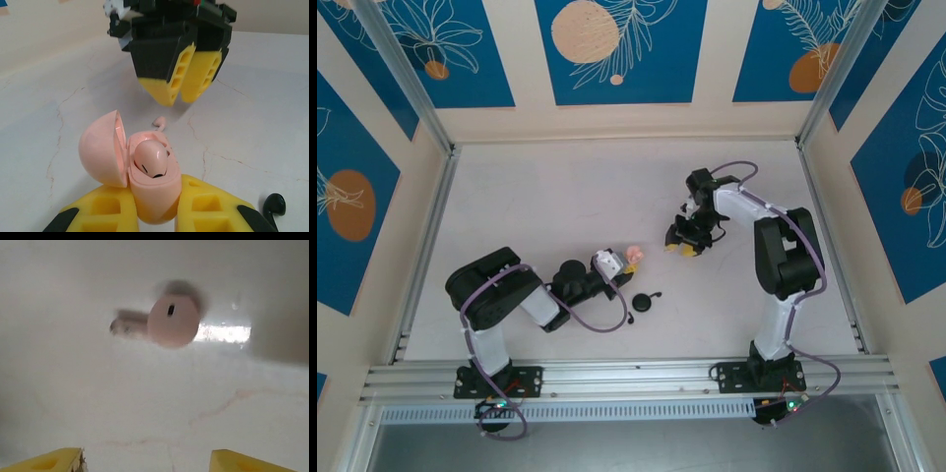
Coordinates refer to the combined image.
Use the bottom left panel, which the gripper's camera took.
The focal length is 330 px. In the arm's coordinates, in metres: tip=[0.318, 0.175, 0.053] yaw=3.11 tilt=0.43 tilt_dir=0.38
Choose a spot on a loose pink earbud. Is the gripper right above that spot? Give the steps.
Loose pink earbud: pixel (171, 320)
Where the gripper would land: (187, 379)
Offset right in the picture ≈ -0.005 m
Offset up in the picture ≈ 0.029 m
Picture right, in the arm's axes = (cos(yaw), sin(yaw)) = (cos(3.11), sin(3.11)) = (-1.000, 0.032)
Picture up, in the arm's axes = (-sin(yaw), cos(yaw)) = (-0.032, -1.000)
Move = offset right × picture right + offset up × picture up = -0.005 × (-1.000, 0.032) + 0.029 × (-0.032, -1.000) = (0.004, -0.029) m
Target = tip + move = (0.318, 0.175) + (0.004, -0.029) = (0.322, 0.146) m
Distance to move = √(0.004² + (-0.029)²) = 0.029 m
Lined up (within 0.02 m)? 0.029 ≥ 0.02, so no
